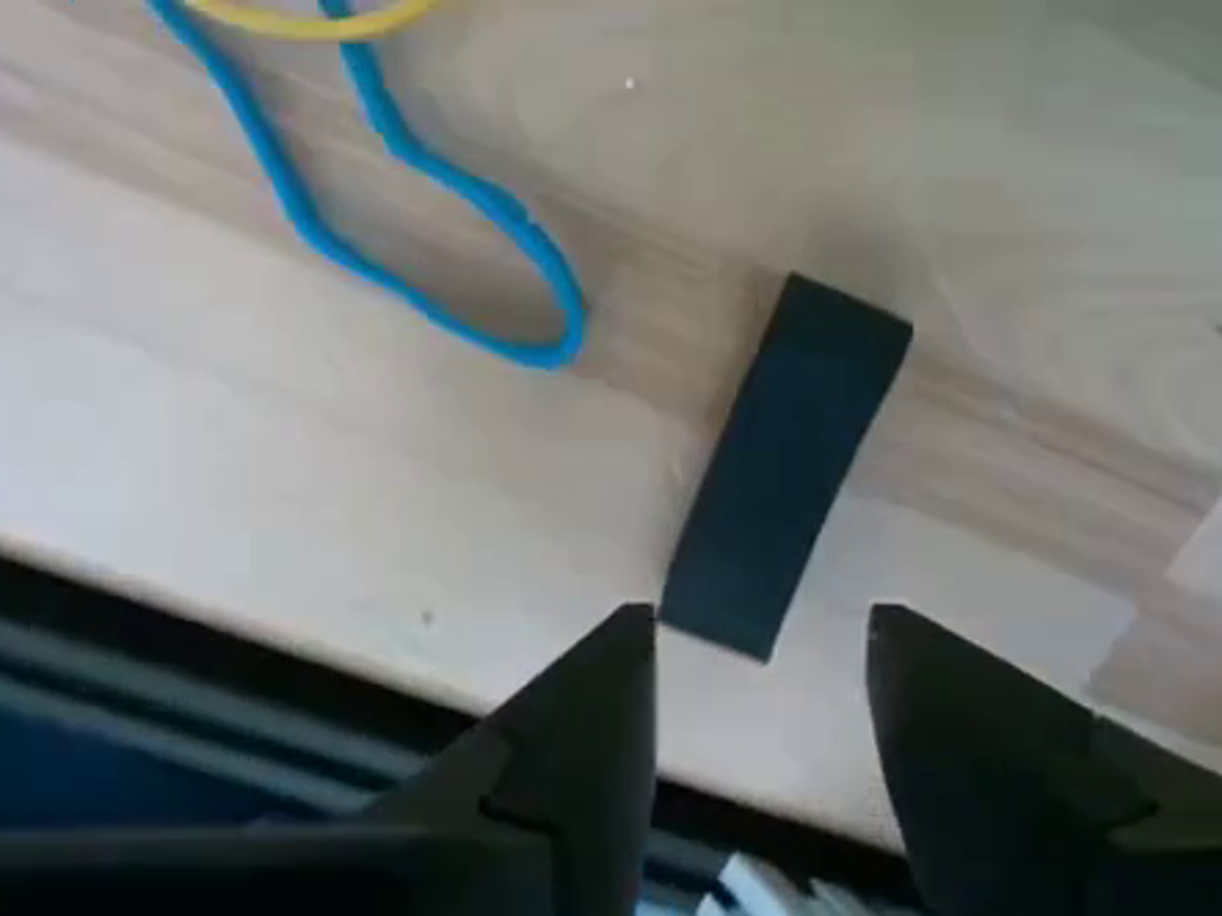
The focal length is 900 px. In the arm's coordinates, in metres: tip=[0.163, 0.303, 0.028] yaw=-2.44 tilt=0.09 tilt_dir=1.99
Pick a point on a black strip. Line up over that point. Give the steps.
Black strip: at (782, 462)
Spot straight below the gripper: (761, 529)
Offset right in the image ≈ 0.003 m
Offset up in the image ≈ 0.011 m
Image right, in the arm's axes = (cos(yaw), sin(yaw)) = (cos(-2.44), sin(-2.44)) = (-0.764, -0.645)
Image up, in the arm's axes = (-sin(yaw), cos(yaw)) = (0.645, -0.764)
Move = offset right × image right + offset up × image up = 0.003 × (-0.764, -0.645) + 0.011 × (0.645, -0.764) = (0.005, -0.010) m
Target = tip + move = (0.163, 0.303) + (0.005, -0.010) = (0.168, 0.293) m
Distance to move = √(0.005² + (-0.010)²) = 0.011 m
Lined up before moving (within 0.02 m)? 0.011 < 0.02, so yes
